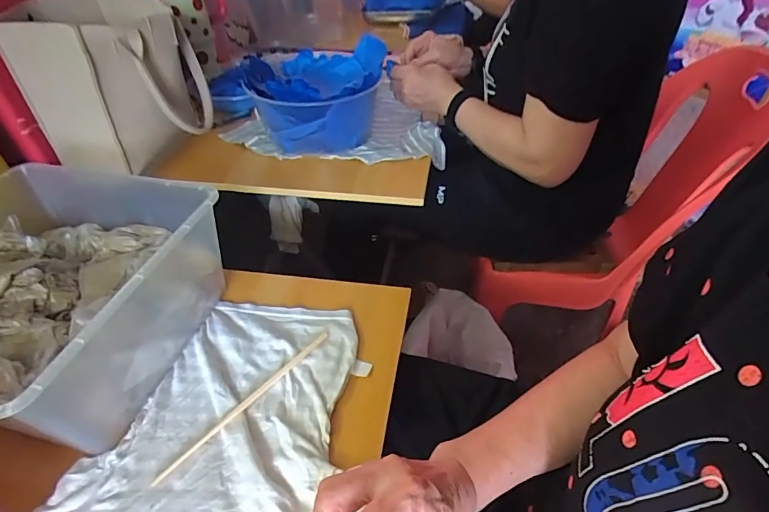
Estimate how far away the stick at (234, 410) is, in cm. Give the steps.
Opposite edges: (151, 483), (327, 333)
Real span ≈ 24.7 cm
Span in pixels = √((327 - 151)² + (483 - 333)²) = 231 px
Focal length ≈ 430 px
Depth = focal length × real span / span in pixels = 430 × 24.7 / 231 = 46.0 cm
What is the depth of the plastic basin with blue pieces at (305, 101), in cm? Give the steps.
Opposite edges: (241, 71), (382, 71)
Real span ≈ 23.9 cm
Span in pixels = 382 - 241 = 141 px
Depth = focal length × real span / span in pixels = 430 × 23.9 / 141 = 72.9 cm
